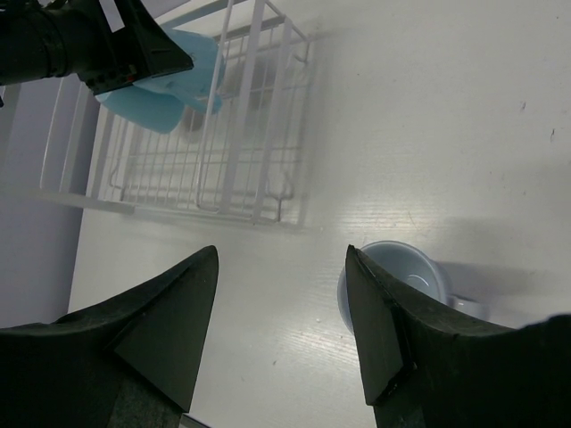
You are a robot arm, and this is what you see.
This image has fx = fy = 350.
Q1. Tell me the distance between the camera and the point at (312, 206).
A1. 43.5cm or so.

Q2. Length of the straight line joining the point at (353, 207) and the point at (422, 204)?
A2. They're about 7.7cm apart.

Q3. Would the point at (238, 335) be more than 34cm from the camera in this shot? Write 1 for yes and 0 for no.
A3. 1

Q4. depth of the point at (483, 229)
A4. 32.4cm, roughly.

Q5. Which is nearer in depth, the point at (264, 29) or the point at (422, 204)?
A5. The point at (422, 204), I think.

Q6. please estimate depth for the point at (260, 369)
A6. 44.3cm, roughly.

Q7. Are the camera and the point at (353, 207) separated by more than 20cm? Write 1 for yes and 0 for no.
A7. 1

